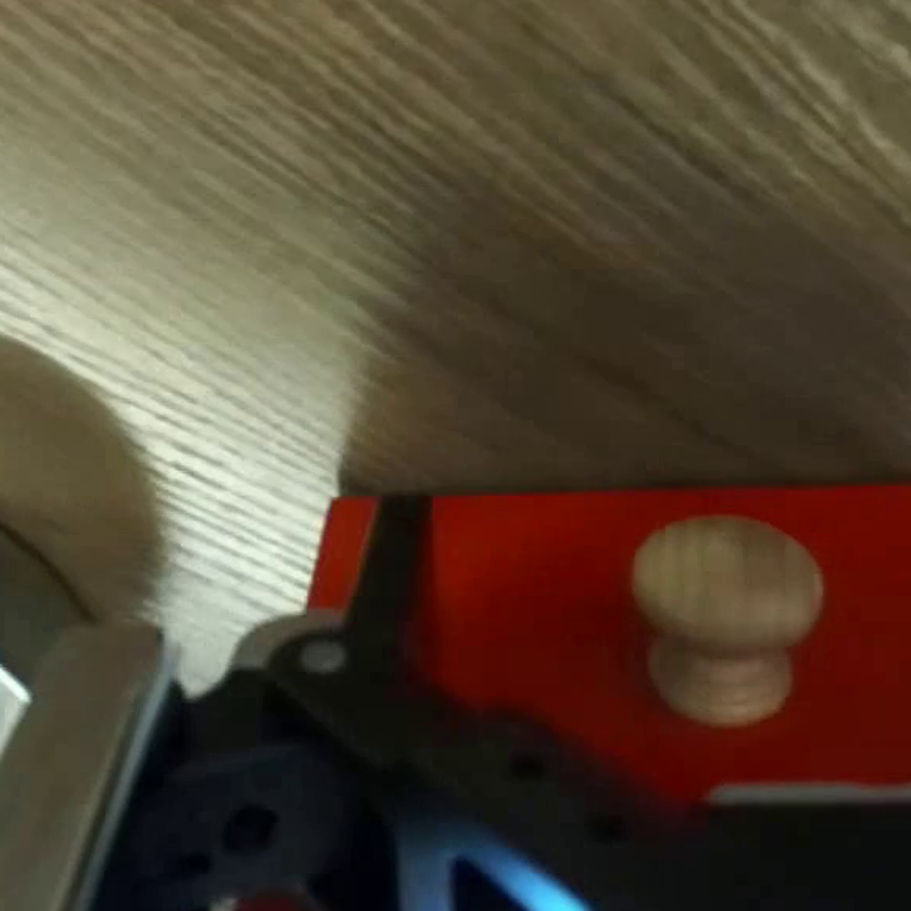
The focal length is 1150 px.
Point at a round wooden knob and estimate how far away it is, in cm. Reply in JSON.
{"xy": [726, 589], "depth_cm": 14.8}
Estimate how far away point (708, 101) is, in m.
0.165
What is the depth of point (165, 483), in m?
0.202
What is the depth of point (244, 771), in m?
0.110
